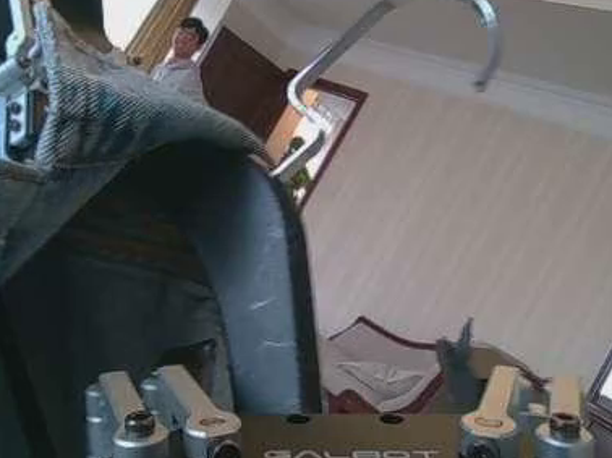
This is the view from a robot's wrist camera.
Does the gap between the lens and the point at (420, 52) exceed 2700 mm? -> yes
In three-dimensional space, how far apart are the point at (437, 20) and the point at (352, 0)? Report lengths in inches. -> 27.2 in
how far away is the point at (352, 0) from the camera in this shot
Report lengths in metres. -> 4.260 m
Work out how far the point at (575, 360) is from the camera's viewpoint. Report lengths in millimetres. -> 3361 mm
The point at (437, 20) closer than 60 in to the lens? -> no
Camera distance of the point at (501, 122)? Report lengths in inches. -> 160.4 in
